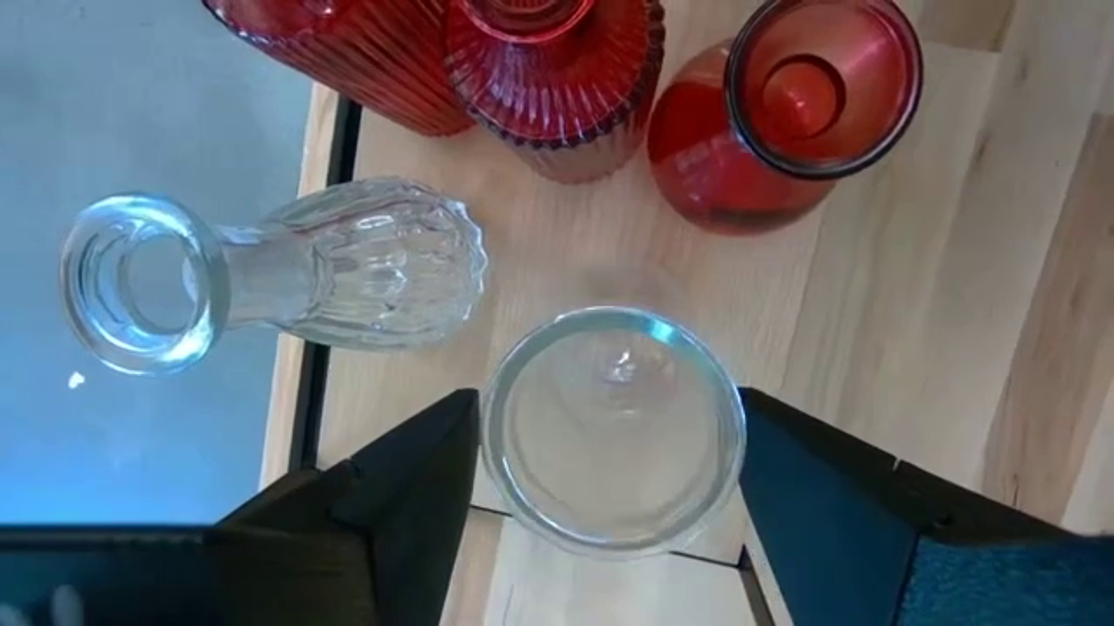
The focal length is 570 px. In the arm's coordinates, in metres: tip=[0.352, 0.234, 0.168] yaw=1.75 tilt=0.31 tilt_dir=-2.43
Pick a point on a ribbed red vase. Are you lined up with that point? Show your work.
Ribbed red vase: at (361, 44)
Going straight down, the gripper lands at: (613, 416)
Offset right in the picture ≈ -0.063 m
Offset up in the picture ≈ 0.085 m
Picture right, in the arm's axes = (cos(yaw), sin(yaw)) = (cos(1.75), sin(1.75)) = (-0.178, 0.984)
Picture up, in the arm's axes = (-sin(yaw), cos(yaw)) = (-0.984, -0.178)
Move = offset right * picture right + offset up * picture up = -0.063 * (-0.178, 0.984) + 0.085 * (-0.984, -0.178) = (-0.072, -0.077) m
New position = tip + move = (0.352, 0.234) + (-0.072, -0.077) = (0.280, 0.157) m
Distance to move = sqrt((-0.072)^2 + (-0.077)^2) = 0.105 m
Lined up (within 0.02 m)? 0.105 >= 0.02, so no
